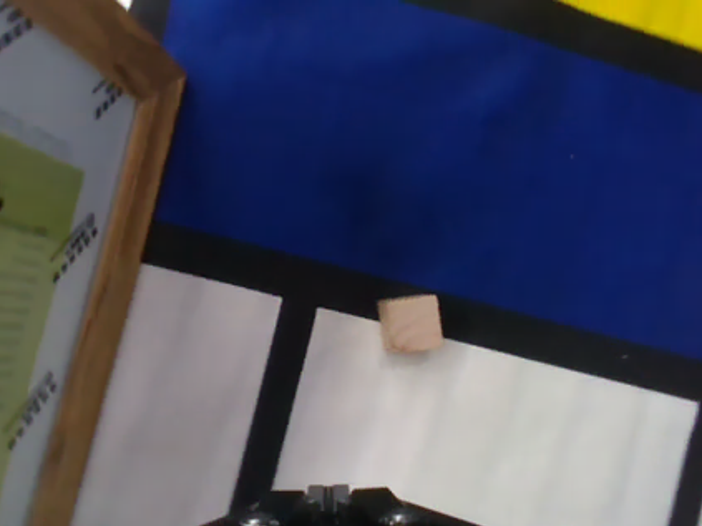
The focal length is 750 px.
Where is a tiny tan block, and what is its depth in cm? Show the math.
Position in the image: (410, 317)
Edges: (382, 328), (438, 321)
Apparent span = √((438 − 382)² + (328 − 321)²) = 56 px
Physical span ≈ 3.1 cm
Depth = focal length × physical span ÷ apparent span = 750 × 3.1 ÷ 56 = 41.5 cm
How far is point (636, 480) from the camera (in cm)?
46.2
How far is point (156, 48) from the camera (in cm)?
37.4
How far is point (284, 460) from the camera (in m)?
0.430
